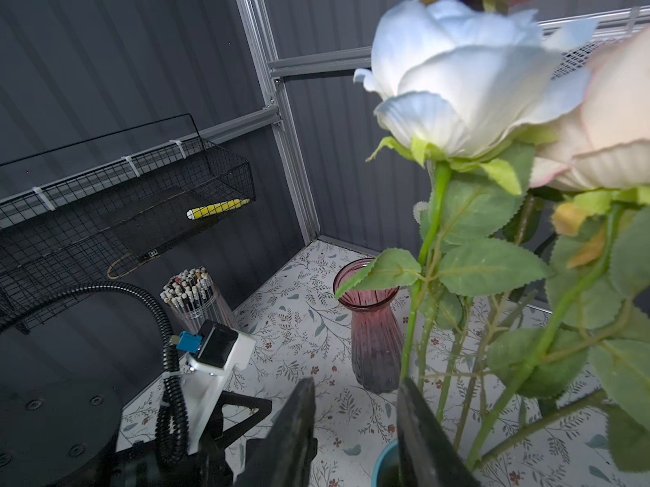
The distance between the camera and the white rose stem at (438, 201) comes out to 15 centimetres.
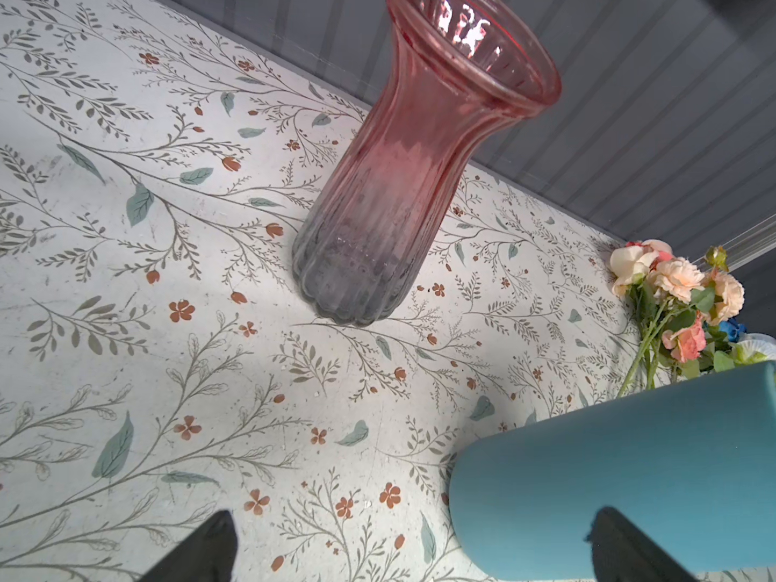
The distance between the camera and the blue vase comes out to 15 centimetres.
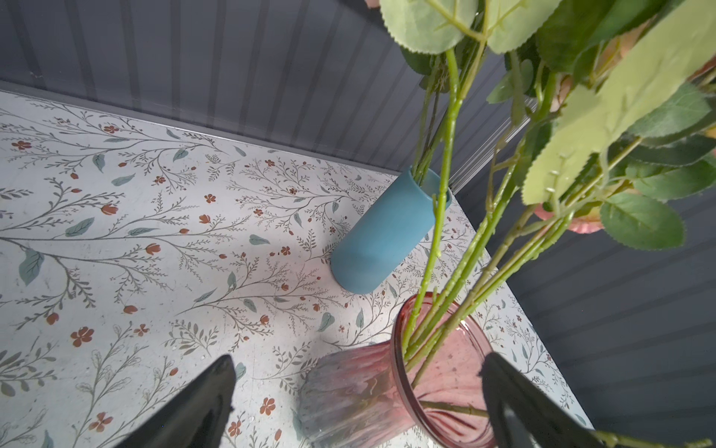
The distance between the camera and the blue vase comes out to 34 centimetres.
